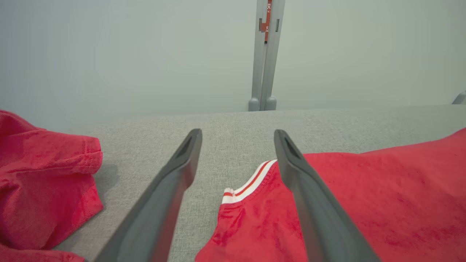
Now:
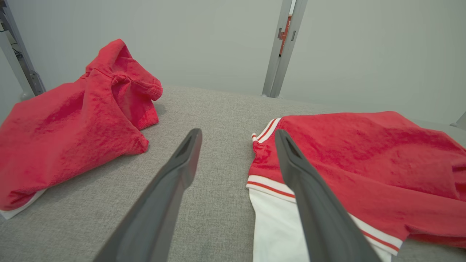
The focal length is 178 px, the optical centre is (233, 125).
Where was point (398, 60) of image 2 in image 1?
[401, 34]
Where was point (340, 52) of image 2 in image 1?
[335, 36]
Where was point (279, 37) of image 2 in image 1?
[260, 29]
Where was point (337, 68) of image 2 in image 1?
[333, 54]
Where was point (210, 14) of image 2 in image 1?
[172, 15]
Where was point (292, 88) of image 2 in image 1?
[285, 86]
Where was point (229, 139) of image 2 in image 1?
[212, 219]
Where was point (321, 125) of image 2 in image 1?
[346, 172]
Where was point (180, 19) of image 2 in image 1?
[137, 28]
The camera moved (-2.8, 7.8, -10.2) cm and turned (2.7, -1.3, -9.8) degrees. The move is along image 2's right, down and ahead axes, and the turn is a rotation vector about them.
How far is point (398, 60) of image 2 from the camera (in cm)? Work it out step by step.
Match in image 1: (401, 34)
Lens distortion: too large to triangulate
Depth ≈ 67.5 cm
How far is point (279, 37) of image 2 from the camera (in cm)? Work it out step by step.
Match in image 1: (260, 29)
Lens distortion: small
Without the rotation = (260, 29) rotated by (-2.7, 1.3, 9.8) degrees = (278, 45)
Shift in y = 45 - 37 = 8 px, too small to triangulate
Depth ≈ 64.7 cm
